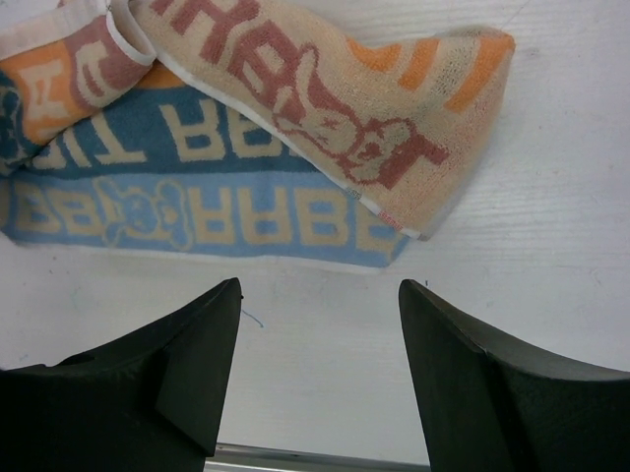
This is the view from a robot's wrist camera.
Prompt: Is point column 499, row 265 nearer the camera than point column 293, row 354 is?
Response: yes

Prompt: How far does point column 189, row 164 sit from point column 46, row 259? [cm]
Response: around 17.1 centimetres

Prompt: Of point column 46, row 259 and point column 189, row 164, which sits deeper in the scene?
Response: point column 46, row 259

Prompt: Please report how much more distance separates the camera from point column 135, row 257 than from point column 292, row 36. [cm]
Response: around 11.2 centimetres

